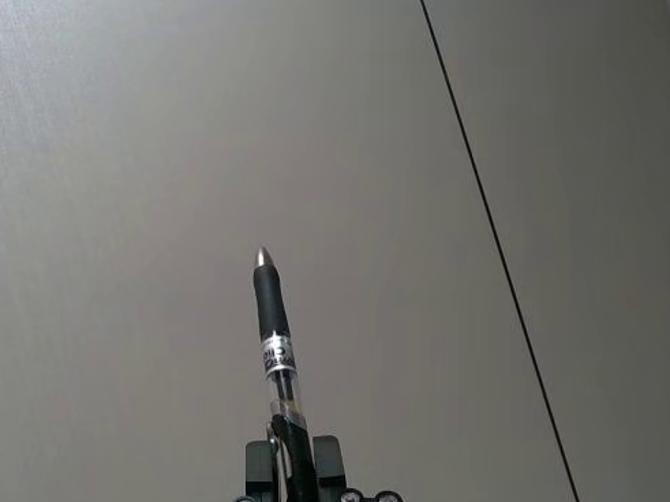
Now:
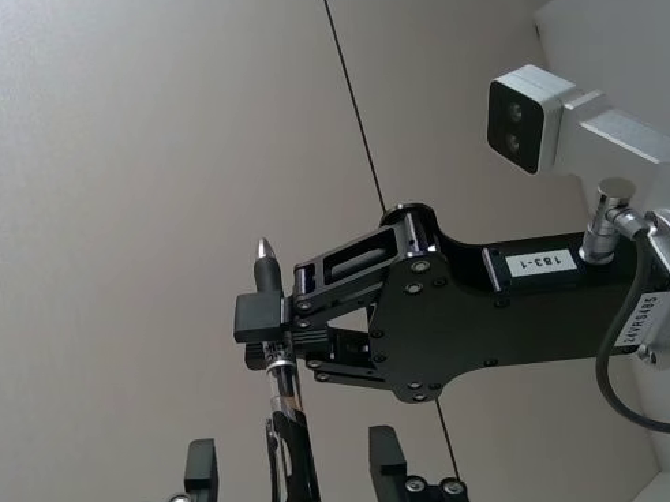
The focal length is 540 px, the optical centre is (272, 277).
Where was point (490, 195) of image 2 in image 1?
[606, 177]
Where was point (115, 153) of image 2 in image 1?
[202, 162]
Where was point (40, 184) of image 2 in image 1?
[130, 201]
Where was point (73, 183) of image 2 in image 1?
[162, 197]
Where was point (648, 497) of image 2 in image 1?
out of view
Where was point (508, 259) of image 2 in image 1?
moved
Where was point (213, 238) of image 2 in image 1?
[305, 244]
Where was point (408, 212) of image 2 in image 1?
moved
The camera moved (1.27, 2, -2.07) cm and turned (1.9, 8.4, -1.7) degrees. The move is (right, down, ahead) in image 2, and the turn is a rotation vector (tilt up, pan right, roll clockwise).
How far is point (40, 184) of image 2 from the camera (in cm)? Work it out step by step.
Same point in image 1: (130, 201)
Lens distortion: small
With the camera's turn undone = (130, 201) rotated by (-1.9, -8.4, 1.7) degrees = (44, 210)
Disparity in y = 210 - 184 = 26 px
Pixels from centre = 210 - 277 = -67 px
Depth = (focal length * move down - pixels from centre * move ahead) / disparity = (540 * 2 - (-67) * (-2.07)) / 26 = (1080 - 138.69) / 26 = 941.31 / 26 = 36.2 cm
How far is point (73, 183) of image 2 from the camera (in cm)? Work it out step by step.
Same point in image 1: (162, 197)
Lens distortion: small
With the camera's turn undone = (162, 197) rotated by (-1.9, -8.4, 1.7) degrees = (79, 208)
Disparity in y = 208 - 183 = 25 px
Pixels from centre = 208 - 277 = -69 px
Depth = (focal length * move down - pixels from centre * move ahead) / disparity = (540 * 2 - (-69) * (-2.07)) / 25 = (1080 - 142.83) / 25 = 937.17 / 25 = 37.5 cm
